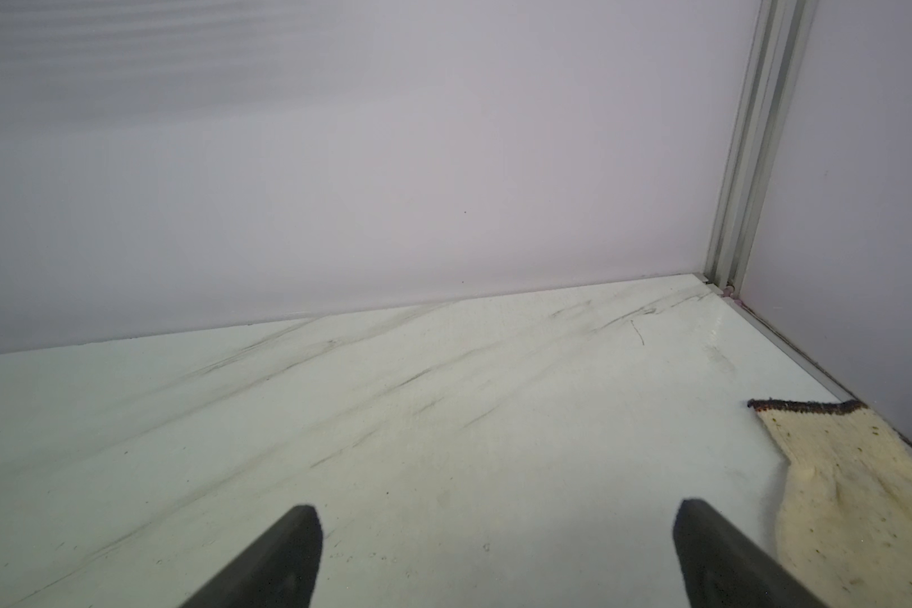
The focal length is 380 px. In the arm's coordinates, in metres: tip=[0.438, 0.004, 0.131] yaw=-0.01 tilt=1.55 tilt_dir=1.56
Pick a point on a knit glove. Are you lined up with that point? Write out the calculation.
Knit glove: pixel (870, 504)
Where the gripper would land if it went straight down: below the image
Offset right in the image ≈ 0.194 m
Offset up in the image ≈ 0.073 m
Image right, in the arm's axes = (cos(yaw), sin(yaw)) = (cos(-0.01), sin(-0.01)) = (1.000, -0.010)
Image up, in the arm's axes = (-sin(yaw), cos(yaw)) = (0.010, 1.000)
Move = offset right × image right + offset up × image up = 0.194 × (1.000, -0.010) + 0.073 × (0.010, 1.000) = (0.195, 0.071) m
New position = tip + move = (0.438, 0.004) + (0.195, 0.071) = (0.633, 0.075) m
Distance to move = √(0.195² + 0.071²) = 0.208 m
Lined up (within 0.02 m)? 0.208 ≥ 0.02, so no
